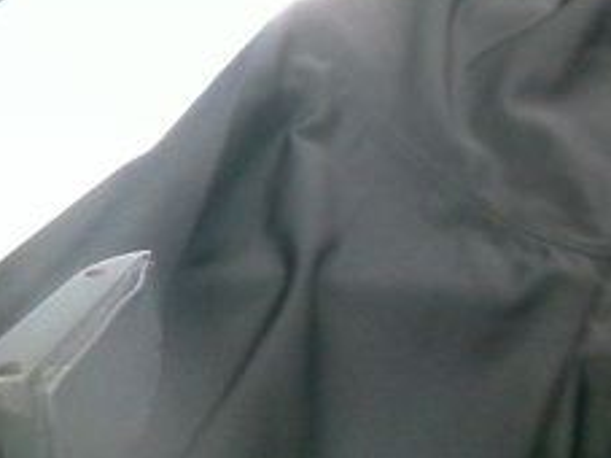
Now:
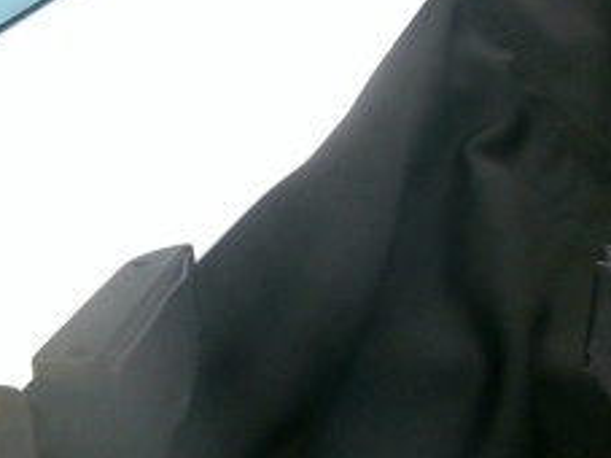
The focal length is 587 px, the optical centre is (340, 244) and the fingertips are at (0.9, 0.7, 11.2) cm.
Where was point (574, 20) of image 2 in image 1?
[379, 40]
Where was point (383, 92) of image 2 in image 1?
[228, 91]
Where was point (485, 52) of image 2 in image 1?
[310, 61]
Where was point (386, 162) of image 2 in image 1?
[226, 139]
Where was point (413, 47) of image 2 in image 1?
[253, 56]
